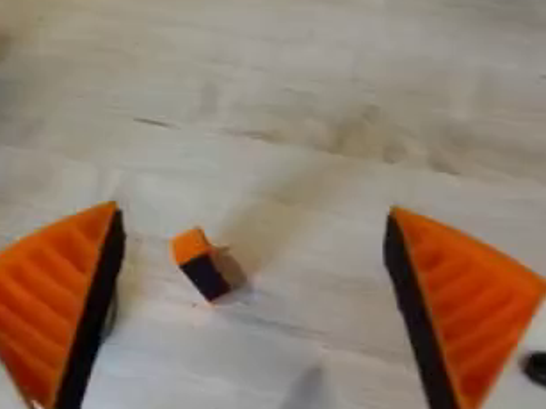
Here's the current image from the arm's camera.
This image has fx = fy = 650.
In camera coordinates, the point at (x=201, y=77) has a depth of 524 mm.
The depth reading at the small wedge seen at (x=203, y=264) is 383 mm.
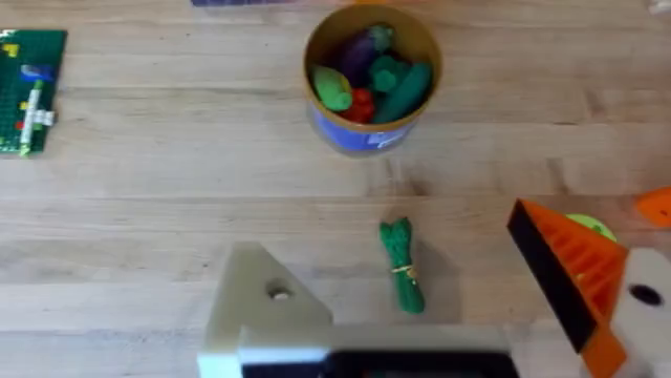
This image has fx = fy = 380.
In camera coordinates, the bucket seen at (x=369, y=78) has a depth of 420 mm.
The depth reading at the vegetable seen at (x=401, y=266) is 403 mm.
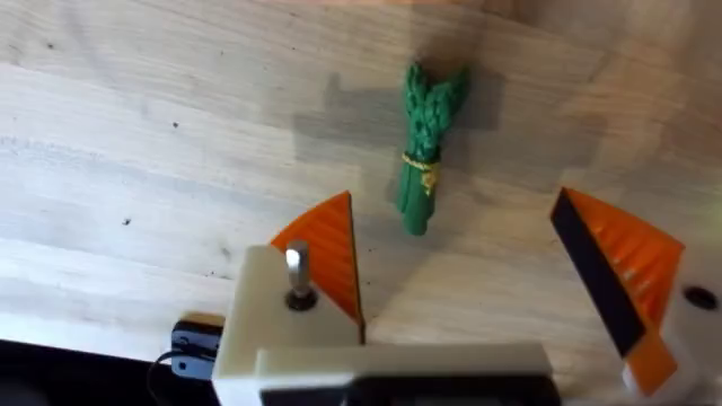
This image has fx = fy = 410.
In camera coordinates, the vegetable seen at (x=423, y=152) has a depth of 231 mm.
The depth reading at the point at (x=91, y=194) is 272 mm.
